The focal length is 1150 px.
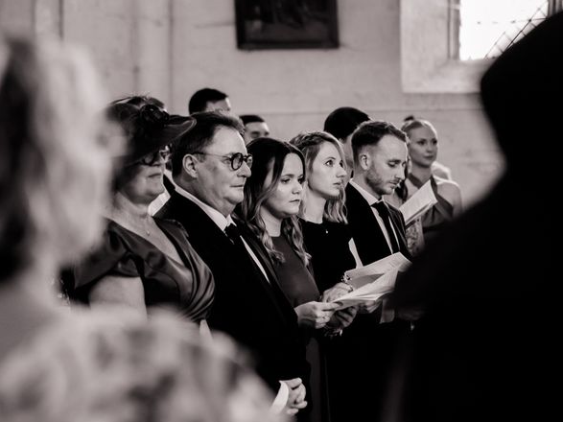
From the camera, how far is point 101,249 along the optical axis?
11.7 feet

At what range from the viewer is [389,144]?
641cm

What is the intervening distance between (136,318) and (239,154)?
11.1 ft

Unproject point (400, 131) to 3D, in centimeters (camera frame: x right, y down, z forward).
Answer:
(68, -45, 657)

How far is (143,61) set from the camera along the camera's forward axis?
1006cm

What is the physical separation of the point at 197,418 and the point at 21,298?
9.4 inches

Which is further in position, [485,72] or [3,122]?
[485,72]

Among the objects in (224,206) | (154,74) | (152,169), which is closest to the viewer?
(152,169)

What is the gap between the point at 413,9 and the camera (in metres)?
10.6

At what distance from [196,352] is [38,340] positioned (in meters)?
0.18

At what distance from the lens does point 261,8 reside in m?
10.1

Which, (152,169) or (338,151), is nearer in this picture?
(152,169)

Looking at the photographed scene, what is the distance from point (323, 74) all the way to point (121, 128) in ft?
21.4

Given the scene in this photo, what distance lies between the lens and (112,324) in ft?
4.30

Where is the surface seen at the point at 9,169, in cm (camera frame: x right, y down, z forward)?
(-30, -5, 128)

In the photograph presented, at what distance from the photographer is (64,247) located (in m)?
1.32

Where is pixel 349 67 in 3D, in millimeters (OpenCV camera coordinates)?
(607, -1279, 10257)

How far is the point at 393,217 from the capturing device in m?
6.25

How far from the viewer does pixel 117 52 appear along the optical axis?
392 inches

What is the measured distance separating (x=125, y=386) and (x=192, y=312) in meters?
2.55

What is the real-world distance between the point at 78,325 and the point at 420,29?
9632mm

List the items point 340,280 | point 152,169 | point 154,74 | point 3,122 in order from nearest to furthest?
point 3,122 → point 152,169 → point 340,280 → point 154,74
